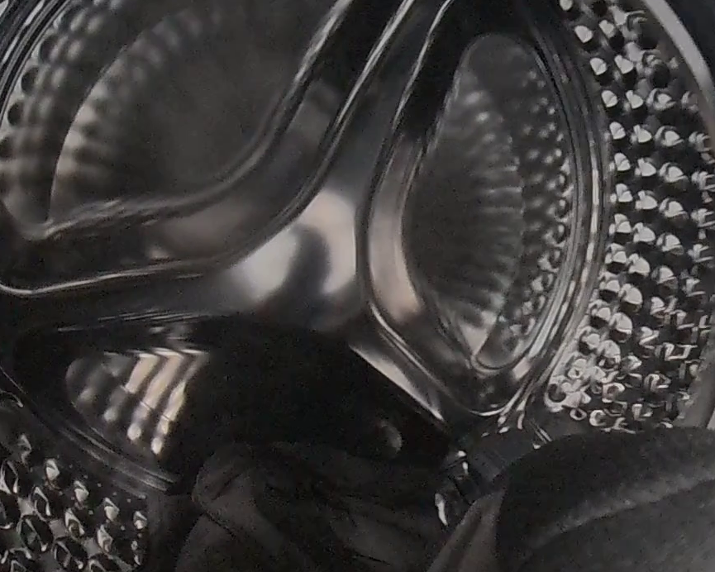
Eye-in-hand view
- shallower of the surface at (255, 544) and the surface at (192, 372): the surface at (255, 544)
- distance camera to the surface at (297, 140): 27.5 cm
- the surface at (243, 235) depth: 28.6 cm
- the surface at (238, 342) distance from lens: 32.0 cm
